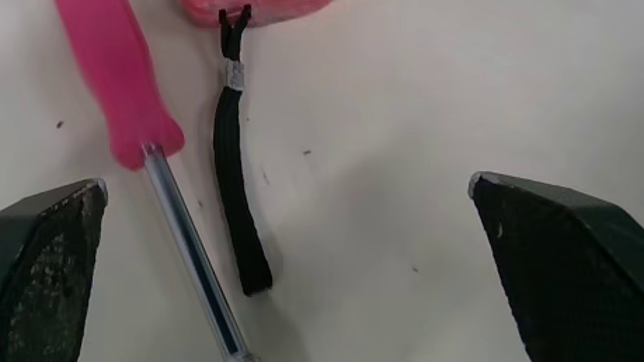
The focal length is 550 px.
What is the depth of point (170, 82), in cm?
15.1
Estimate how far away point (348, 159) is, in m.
0.134
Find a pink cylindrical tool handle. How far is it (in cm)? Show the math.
Position in the image: (105, 35)
Endpoints: (73, 51), (138, 25)
Size in the image = √((138 − 73)² + (51 − 25)²) = 70 px
Physical size ≈ 1.9 cm
Depth = focal length × physical size / size in the image = 550 × 1.9 / 70 = 14.9 cm
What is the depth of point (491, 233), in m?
0.095
